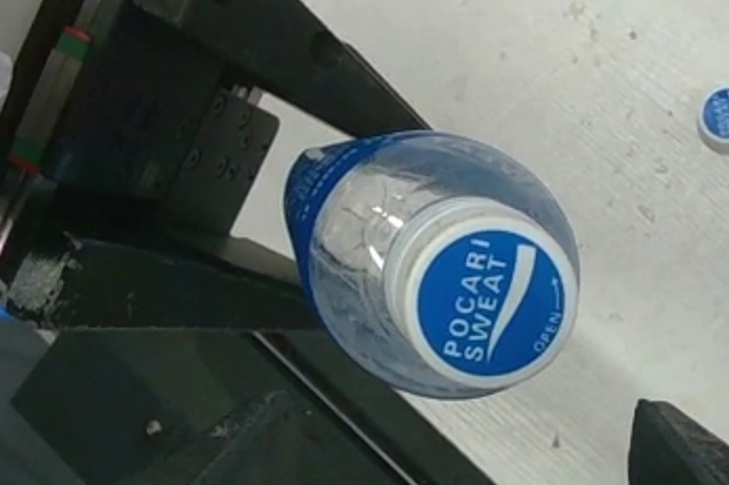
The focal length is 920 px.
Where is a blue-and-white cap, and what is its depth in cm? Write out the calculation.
Position in the image: (480, 273)
Edges: (400, 233), (558, 351)
Apparent size = sqrt((558 - 400)^2 + (351 - 233)^2) = 197 px
Real size ≈ 3.3 cm
Depth = focal length * real size / apparent size = 920 * 3.3 / 197 = 15.4 cm
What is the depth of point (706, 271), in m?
0.453
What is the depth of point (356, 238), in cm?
17.9
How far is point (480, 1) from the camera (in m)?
0.493
